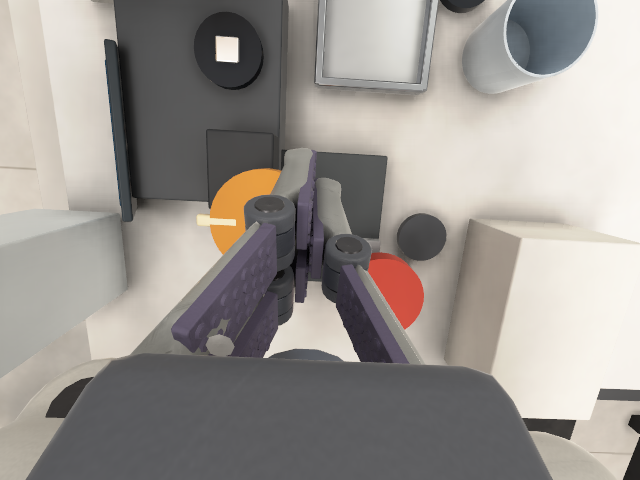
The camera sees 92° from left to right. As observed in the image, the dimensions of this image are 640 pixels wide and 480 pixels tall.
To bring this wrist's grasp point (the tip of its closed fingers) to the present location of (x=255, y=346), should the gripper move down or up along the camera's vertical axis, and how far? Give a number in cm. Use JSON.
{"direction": "down", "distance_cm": 4.3}

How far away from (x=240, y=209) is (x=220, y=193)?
0.016m

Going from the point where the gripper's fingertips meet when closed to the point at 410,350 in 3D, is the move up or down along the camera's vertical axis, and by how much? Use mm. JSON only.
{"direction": "down", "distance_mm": 37}

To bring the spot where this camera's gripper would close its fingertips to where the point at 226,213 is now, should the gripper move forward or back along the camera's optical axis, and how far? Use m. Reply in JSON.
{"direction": "forward", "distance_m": 0.067}

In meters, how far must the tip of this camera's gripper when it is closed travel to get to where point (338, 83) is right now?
0.202

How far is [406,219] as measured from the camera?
0.337 meters

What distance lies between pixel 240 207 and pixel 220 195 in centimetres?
1.4

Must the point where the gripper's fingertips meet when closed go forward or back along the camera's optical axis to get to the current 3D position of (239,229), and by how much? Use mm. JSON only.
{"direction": "forward", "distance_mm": 69}

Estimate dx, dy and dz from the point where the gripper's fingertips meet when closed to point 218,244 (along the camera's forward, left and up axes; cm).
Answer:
(7.2, 6.4, -1.5)

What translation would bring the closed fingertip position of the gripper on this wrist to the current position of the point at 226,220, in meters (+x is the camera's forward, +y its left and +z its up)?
(0.068, 0.057, 0.001)

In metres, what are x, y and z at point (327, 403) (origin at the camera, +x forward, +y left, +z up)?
(0.020, -0.001, -0.011)

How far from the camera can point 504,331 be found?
0.275m

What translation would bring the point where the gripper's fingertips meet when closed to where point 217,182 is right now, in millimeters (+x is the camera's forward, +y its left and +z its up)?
(103, 75, 32)

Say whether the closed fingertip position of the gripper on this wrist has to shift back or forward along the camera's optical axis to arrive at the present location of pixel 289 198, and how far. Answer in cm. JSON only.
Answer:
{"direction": "back", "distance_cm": 3.4}

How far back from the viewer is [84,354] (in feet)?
4.281

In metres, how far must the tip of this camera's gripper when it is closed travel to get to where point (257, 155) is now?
0.119

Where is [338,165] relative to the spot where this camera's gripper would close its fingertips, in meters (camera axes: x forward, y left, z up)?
(0.158, -0.021, 0.058)

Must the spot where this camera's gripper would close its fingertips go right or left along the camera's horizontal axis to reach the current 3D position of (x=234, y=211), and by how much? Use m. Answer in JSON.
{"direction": "left", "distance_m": 0.052}

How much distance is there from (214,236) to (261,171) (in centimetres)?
5.3

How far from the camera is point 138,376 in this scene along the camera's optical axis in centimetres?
2.1
